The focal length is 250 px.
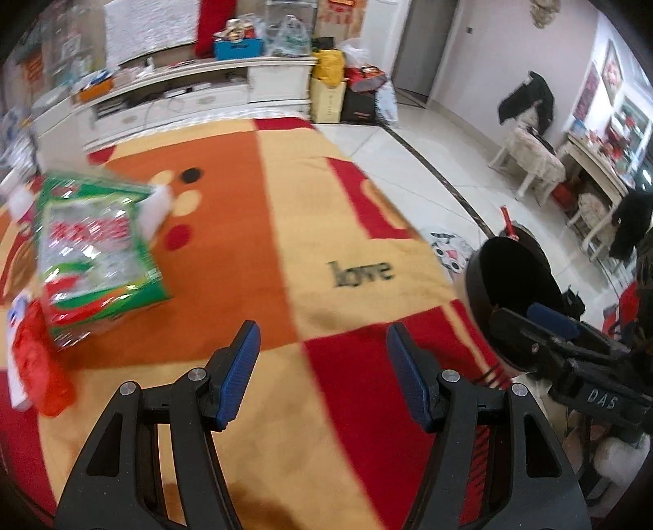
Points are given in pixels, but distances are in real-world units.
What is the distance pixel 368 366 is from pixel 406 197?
1155 mm

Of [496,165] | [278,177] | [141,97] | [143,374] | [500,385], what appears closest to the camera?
[143,374]

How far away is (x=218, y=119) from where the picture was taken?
0.37 meters

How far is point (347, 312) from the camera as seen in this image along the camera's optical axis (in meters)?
0.19

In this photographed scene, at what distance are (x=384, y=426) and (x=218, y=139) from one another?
40.1 cm

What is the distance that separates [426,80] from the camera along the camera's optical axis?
2906 mm

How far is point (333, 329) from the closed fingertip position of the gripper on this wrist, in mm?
47

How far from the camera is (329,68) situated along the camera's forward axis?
49.61 inches

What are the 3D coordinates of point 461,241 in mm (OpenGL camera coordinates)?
(481, 85, -780)

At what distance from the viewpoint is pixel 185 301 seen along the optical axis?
168 mm

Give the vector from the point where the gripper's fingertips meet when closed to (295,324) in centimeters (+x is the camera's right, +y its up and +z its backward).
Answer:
(-1.9, -0.6, -4.3)

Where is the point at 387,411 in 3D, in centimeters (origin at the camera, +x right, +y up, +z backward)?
(4.3, -9.7, -14.4)

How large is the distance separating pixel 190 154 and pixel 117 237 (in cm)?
20.2

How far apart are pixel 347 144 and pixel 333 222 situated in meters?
1.40

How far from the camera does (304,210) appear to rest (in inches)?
9.64

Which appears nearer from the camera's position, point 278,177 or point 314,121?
point 278,177

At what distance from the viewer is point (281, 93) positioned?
1.39m

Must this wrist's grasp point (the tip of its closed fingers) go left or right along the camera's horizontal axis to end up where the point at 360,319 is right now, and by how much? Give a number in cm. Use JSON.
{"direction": "right", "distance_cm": 2.8}

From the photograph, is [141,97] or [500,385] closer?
[500,385]

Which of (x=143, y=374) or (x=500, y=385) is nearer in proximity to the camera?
(x=143, y=374)

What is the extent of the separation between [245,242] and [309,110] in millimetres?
1739

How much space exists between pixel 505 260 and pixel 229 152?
44.8cm

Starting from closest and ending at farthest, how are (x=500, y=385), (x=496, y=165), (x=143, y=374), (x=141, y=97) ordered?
(x=143, y=374), (x=500, y=385), (x=141, y=97), (x=496, y=165)

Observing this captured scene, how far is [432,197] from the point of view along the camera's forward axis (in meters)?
1.22

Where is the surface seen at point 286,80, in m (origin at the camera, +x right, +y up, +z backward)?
(-0.239, 1.219, -1.308)

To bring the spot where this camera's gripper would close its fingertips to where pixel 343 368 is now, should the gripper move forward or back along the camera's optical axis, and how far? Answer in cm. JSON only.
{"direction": "forward", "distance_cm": 2.9}

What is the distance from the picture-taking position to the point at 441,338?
0.18 meters
